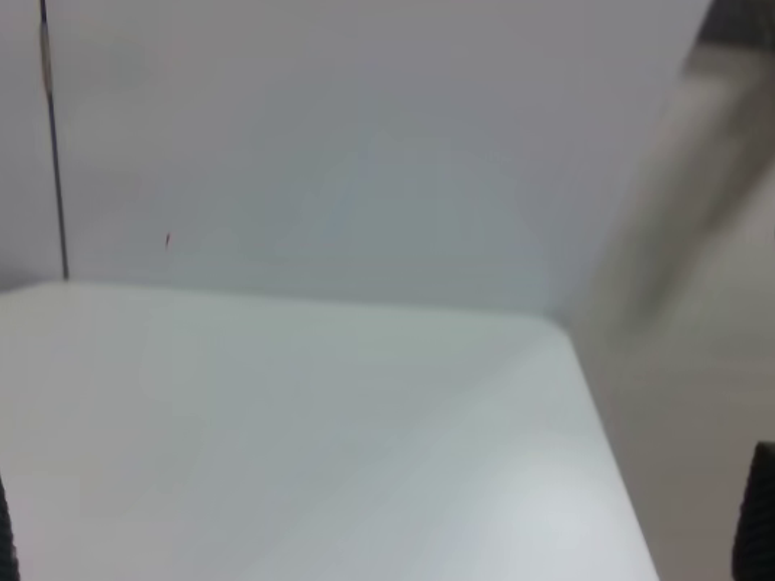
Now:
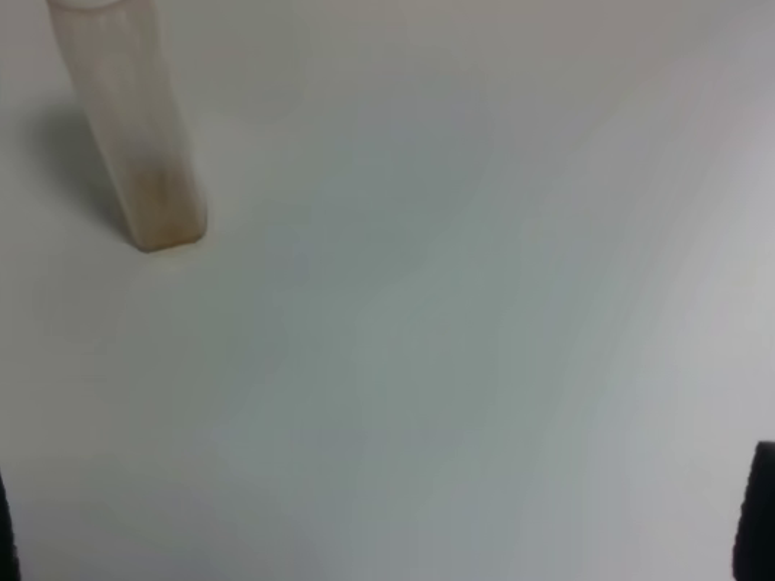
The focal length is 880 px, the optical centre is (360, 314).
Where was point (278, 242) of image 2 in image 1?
out of view
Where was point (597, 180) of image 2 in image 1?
[360, 558]
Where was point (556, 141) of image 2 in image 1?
[324, 513]
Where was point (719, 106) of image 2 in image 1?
[469, 476]
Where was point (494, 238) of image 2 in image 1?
out of view
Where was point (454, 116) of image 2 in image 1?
[227, 485]
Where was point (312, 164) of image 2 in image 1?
[77, 543]
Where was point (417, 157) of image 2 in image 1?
[188, 532]
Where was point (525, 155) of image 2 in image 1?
[294, 530]
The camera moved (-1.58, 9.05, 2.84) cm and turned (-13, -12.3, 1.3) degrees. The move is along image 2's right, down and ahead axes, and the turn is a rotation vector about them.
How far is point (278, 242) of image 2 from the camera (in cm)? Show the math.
In image 1: out of view, so can't triangulate
Estimated depth: about 43.2 cm
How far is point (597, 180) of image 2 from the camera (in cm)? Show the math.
In image 1: (360, 558)
Lens distortion: small
Without the rotation = (360, 558) rotated by (13, 12.3, -1.3) degrees = (552, 353)
Parallax in y = 353 - 180 = 173 px
Pixels from centre = 353 - 314 = 39 px
Depth = (focal length * move down - pixels from centre * move ahead) / parallax = (880 * 9.05 - 39 * 2.84) / 173 = (7964 - 110.76) / 173 = 7853.24 / 173 = 45.4 cm
